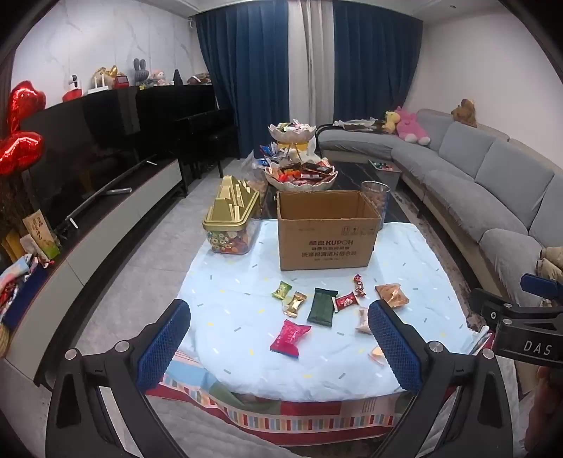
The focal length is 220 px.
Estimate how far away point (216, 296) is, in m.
0.481
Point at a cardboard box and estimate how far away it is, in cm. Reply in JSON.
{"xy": [325, 229], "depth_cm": 46.2}
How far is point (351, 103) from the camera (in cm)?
229.9
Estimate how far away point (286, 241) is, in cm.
48.1
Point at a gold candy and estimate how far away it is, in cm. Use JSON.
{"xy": [299, 298], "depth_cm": 45.9}
